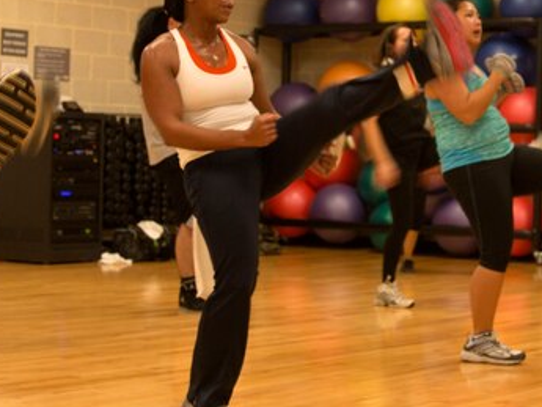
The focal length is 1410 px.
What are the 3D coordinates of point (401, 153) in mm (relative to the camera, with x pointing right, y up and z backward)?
(777, 299, -8368)

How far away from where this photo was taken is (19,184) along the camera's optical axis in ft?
34.5

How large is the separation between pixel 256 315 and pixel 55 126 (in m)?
3.63

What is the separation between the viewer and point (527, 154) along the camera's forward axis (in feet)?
16.8

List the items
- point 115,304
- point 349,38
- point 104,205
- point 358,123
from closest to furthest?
point 358,123
point 115,304
point 104,205
point 349,38

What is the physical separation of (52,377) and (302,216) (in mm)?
6949

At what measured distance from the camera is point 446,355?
5.81m

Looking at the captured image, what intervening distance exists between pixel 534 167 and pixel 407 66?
46.4 inches

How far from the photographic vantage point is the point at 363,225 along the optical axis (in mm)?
11558

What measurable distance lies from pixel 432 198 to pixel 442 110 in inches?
245

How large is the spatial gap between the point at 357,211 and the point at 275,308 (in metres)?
4.24

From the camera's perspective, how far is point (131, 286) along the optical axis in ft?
28.5

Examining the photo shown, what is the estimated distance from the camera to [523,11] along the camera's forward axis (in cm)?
1155

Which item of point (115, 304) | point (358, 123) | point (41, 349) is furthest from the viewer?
point (115, 304)

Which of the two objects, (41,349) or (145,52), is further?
(41,349)

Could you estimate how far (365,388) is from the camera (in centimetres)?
498

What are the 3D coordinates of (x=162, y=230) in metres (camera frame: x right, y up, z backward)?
(-0.81, -0.20, -10.69)

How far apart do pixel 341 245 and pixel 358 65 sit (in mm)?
1598

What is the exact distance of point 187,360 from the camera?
18.4ft

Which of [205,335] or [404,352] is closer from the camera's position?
[205,335]

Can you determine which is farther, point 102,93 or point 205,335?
point 102,93

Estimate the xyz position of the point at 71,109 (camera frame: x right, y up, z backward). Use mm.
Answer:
(-1484, 704, -10559)

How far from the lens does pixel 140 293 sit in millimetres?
8286
